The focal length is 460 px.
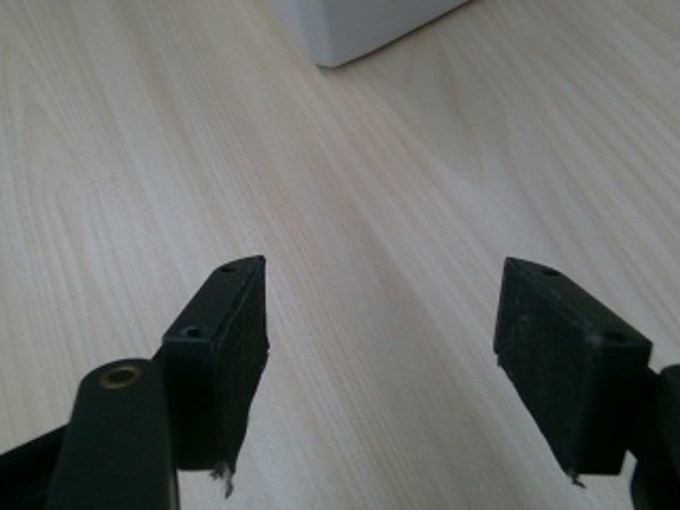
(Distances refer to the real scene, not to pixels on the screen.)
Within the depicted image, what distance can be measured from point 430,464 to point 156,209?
15.5 cm

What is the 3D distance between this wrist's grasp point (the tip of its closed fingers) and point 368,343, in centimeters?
7.4

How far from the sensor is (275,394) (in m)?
0.179

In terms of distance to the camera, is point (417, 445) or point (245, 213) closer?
point (417, 445)

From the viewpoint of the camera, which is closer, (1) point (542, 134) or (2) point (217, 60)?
(1) point (542, 134)

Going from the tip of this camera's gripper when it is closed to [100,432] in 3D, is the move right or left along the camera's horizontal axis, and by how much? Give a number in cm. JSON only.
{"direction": "left", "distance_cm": 3.8}

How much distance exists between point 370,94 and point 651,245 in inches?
5.25

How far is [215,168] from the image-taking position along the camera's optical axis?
0.210 metres

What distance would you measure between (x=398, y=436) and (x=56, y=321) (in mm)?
150

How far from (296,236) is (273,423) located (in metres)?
0.075

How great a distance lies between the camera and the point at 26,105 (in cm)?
22.9

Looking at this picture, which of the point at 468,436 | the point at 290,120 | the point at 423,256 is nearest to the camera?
the point at 468,436

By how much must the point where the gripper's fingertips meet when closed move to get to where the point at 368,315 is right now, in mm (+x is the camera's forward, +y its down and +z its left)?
(72, 18, -3)

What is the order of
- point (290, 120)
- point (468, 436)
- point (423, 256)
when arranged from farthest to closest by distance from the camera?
point (290, 120) > point (423, 256) > point (468, 436)

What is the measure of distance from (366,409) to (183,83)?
0.173 m

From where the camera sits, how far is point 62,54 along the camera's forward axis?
237mm

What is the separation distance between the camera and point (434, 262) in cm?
18.8

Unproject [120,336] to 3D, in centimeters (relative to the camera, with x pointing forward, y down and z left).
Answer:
(19.1, 3.4, 9.1)

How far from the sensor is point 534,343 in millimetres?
87

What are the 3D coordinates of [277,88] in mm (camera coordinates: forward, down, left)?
(219, -79, 30)

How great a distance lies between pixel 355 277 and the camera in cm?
18.9

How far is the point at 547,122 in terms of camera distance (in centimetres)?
20.2

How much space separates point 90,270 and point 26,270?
0.030m

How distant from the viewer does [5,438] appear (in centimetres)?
18.3

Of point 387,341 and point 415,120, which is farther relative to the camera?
point 415,120

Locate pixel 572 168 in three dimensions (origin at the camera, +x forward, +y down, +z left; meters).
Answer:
(0.194, -0.036, -0.098)

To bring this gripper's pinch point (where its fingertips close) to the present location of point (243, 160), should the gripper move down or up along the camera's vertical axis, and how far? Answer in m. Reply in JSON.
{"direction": "up", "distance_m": 0.049}
